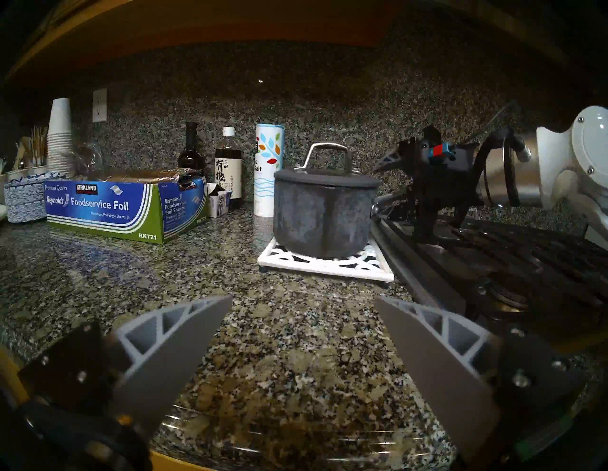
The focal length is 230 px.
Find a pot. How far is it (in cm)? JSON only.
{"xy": [321, 205], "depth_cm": 28.5}
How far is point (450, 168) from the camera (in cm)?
21.6
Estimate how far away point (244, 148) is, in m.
0.65
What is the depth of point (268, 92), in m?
0.60
